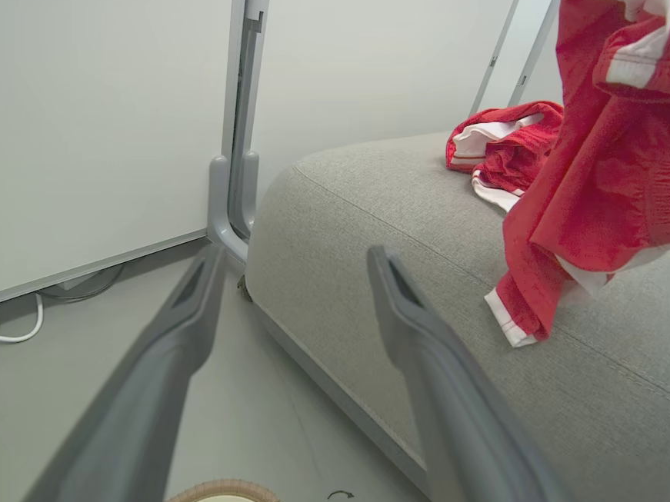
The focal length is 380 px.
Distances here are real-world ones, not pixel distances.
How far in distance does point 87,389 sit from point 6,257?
22.7 centimetres

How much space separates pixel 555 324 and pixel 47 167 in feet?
2.070

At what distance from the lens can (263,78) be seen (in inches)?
26.94

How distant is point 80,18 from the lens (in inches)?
16.84

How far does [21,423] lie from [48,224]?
0.900 ft

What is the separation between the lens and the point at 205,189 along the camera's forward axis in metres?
0.722

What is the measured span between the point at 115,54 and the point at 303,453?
60.6 cm

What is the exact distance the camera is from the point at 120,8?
0.455 metres

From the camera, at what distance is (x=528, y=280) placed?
29.8 cm

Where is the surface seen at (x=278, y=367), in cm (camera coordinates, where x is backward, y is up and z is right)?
(-62.5, -19.2, -9.4)

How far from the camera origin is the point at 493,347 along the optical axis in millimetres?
333

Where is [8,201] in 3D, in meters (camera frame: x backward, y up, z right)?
(-0.472, 0.067, -0.446)

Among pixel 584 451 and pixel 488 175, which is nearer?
pixel 584 451

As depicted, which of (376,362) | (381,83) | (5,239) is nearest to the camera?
(376,362)

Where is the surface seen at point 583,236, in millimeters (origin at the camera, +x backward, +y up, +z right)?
(-254, 10, 162)

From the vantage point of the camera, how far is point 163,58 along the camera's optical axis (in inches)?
20.95

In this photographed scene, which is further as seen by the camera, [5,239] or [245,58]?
[245,58]

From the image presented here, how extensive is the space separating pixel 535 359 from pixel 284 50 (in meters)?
0.647

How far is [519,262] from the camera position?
30.0cm

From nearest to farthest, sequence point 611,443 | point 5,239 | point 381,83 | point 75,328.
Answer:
point 611,443
point 5,239
point 75,328
point 381,83

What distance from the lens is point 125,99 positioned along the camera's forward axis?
1.706 ft

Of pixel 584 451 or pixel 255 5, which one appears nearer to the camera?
pixel 584 451

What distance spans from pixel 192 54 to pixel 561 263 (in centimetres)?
57.7
